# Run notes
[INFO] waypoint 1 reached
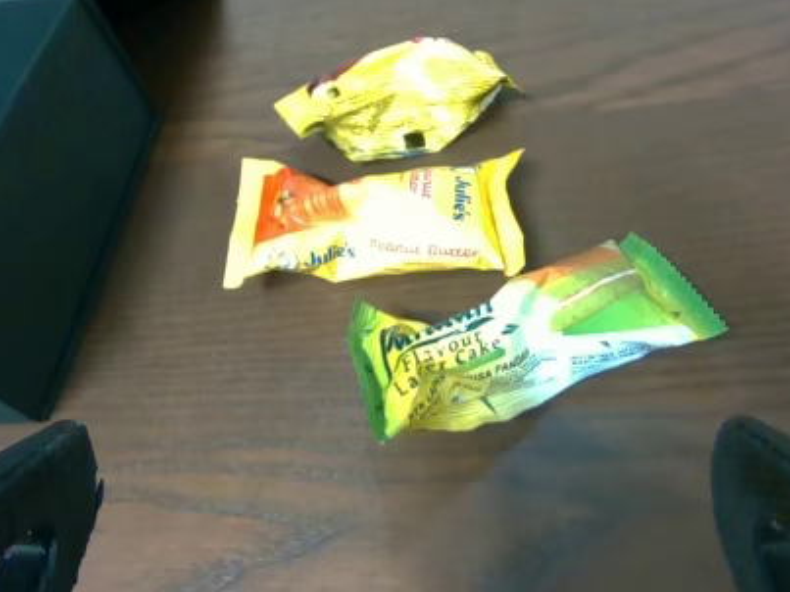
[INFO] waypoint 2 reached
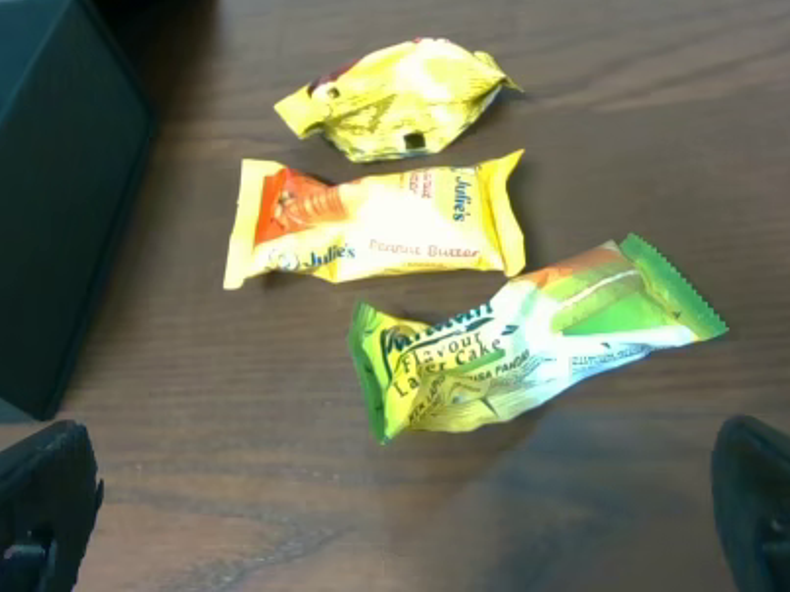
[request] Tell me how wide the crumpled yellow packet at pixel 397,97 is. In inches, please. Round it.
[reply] Approximately 2in
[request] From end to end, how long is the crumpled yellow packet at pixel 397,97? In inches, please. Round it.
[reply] Approximately 3in
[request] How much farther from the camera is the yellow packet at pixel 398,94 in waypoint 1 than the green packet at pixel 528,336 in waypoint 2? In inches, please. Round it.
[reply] 3in
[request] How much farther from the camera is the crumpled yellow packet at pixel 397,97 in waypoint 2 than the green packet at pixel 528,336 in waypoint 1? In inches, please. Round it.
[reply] 3in
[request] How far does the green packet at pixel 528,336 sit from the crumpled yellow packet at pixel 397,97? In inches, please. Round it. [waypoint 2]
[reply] Approximately 5in
